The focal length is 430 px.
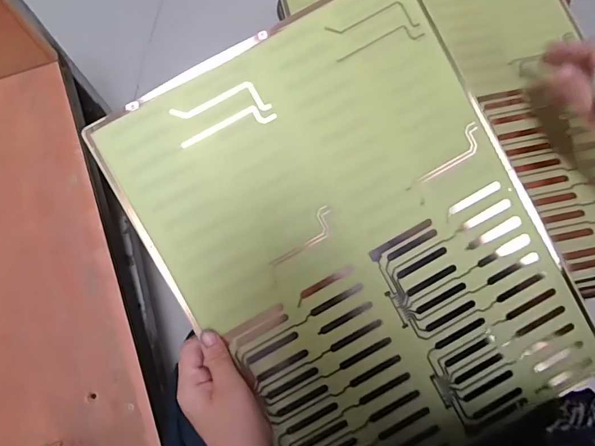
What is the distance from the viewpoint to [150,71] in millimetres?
987

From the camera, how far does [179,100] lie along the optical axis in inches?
14.16

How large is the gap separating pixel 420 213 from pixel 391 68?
13.6 centimetres

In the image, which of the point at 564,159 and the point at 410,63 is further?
the point at 564,159

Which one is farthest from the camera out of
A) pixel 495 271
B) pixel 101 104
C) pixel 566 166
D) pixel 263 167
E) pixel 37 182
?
pixel 101 104

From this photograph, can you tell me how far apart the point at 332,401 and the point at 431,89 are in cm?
30.1

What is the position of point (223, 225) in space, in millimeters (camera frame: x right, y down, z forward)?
(-67, 1, 380)

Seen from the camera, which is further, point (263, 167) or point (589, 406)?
point (589, 406)

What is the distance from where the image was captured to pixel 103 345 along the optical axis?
56.2 centimetres

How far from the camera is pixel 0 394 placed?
0.559 metres

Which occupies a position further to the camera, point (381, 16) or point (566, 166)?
point (566, 166)

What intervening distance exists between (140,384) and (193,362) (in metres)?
0.235

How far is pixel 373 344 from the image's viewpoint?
41.6cm

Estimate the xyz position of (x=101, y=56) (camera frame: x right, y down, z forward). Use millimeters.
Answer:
(-513, -435, 1036)

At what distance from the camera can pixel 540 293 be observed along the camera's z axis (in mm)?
435

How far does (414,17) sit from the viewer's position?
1.273ft

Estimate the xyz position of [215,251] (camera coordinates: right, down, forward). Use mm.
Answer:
(-74, 24, 381)

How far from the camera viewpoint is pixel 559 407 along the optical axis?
0.449 metres

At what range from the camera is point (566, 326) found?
1.453 feet

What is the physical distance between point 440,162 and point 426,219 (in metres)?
0.054

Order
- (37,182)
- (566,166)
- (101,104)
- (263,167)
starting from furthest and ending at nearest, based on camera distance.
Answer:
(101,104)
(37,182)
(566,166)
(263,167)

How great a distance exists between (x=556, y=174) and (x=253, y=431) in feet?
1.308

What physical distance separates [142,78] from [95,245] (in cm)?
58.9
